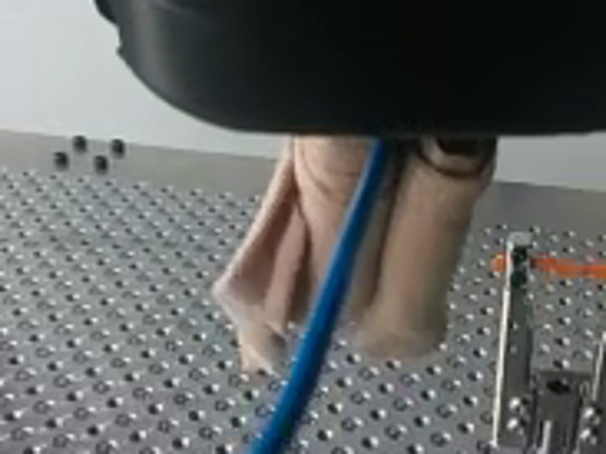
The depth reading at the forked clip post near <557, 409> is 10.7 inches.
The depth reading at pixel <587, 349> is 20.0 inches.
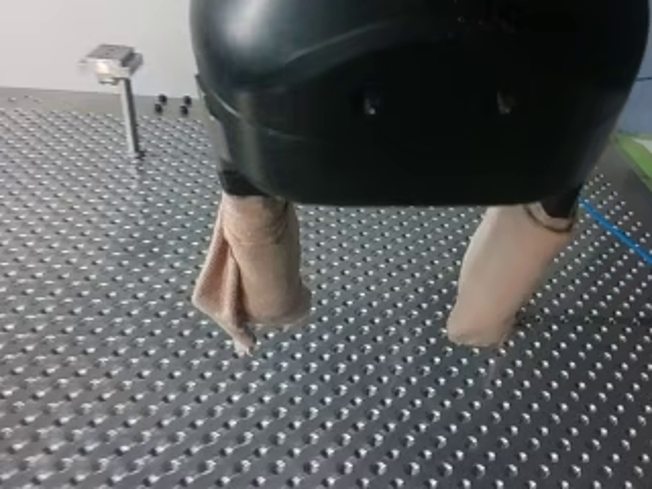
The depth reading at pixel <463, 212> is 24.3 inches.
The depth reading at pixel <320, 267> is 20.8 inches.
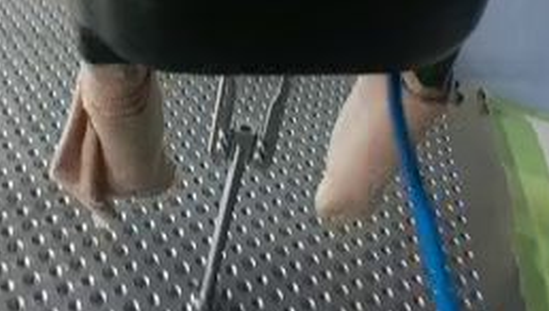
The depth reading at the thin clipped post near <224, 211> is 13.6 inches.
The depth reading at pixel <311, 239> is 18.0 inches.
